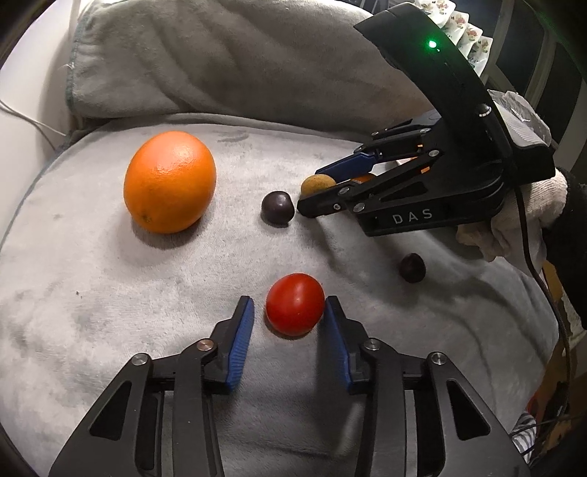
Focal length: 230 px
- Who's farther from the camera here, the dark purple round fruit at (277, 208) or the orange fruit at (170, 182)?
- The dark purple round fruit.
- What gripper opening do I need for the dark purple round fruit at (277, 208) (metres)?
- 0.023 m.
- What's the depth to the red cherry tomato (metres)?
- 0.105 m.
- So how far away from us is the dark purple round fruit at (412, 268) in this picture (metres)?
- 0.153 m.
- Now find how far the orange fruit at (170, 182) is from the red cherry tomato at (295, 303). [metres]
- 0.092 m.
